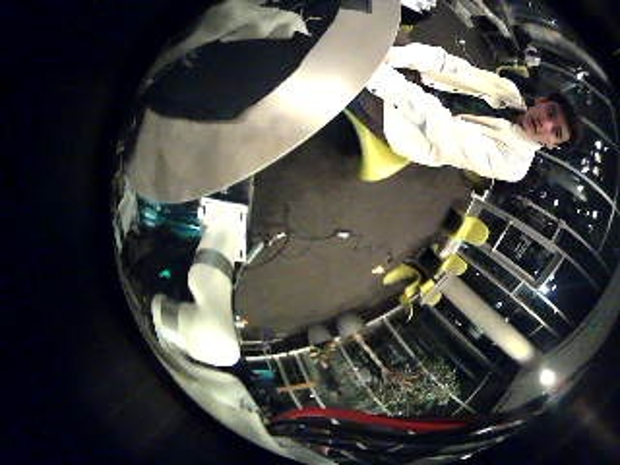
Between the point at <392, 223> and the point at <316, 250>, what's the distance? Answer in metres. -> Roughly 0.92 meters in a straight line.
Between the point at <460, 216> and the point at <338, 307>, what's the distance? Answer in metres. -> Roughly 2.60 meters in a straight line.
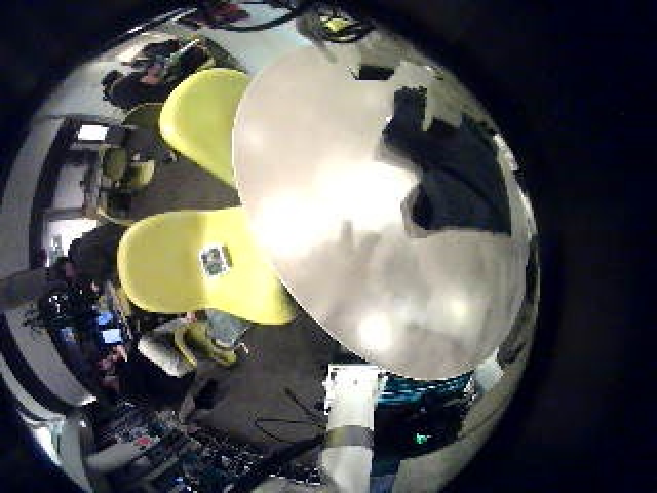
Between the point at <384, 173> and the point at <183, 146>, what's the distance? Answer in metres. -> Roughly 0.46 meters in a straight line.
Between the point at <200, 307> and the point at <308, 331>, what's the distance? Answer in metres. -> Roughly 0.78 meters in a straight line.
